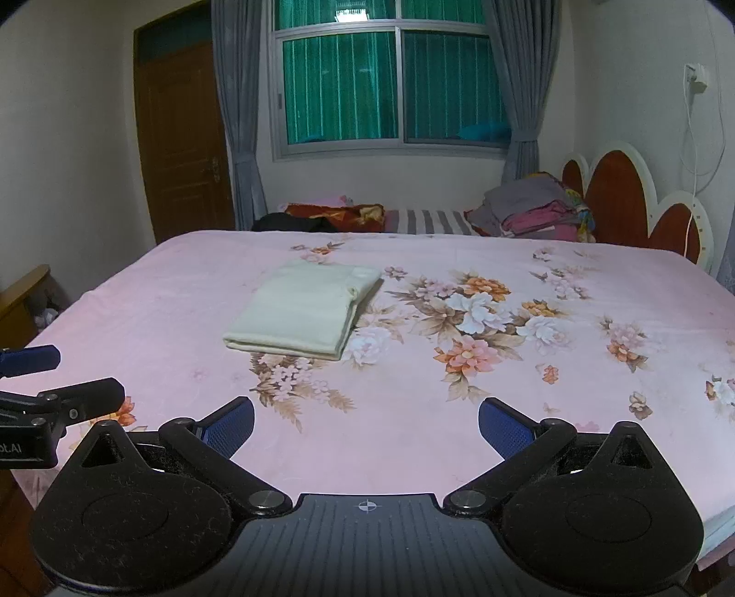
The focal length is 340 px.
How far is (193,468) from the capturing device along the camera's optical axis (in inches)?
2.54

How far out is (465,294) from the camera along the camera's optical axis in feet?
1.991

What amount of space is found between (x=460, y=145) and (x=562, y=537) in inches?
91.90

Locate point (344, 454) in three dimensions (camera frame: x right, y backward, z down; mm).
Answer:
(-23, -322, 136)

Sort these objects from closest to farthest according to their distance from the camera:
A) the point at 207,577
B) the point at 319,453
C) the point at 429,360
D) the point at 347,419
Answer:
the point at 207,577 → the point at 319,453 → the point at 347,419 → the point at 429,360

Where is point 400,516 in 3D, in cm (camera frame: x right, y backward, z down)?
(0.6, -5.3, 3.5)

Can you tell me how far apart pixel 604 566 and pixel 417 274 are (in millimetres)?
666

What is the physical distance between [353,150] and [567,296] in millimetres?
1869

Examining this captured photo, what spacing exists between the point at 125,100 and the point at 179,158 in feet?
2.621

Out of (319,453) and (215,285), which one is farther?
(215,285)

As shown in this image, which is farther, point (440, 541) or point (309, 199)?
point (309, 199)

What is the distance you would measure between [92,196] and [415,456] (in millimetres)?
2664

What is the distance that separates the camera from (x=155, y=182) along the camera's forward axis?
2151mm

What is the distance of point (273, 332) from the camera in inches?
18.65

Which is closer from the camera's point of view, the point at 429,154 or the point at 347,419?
the point at 347,419

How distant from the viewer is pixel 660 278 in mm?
659

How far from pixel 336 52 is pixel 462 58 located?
2.709 feet

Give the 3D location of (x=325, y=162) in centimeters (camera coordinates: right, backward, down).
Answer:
(-27.9, -209.7, -103.5)

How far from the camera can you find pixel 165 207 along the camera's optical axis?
7.408 feet

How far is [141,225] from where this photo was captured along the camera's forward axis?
230.4cm

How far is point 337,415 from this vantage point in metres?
0.369

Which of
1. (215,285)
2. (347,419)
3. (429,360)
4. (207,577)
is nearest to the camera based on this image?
(207,577)

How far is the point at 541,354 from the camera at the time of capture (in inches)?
17.70
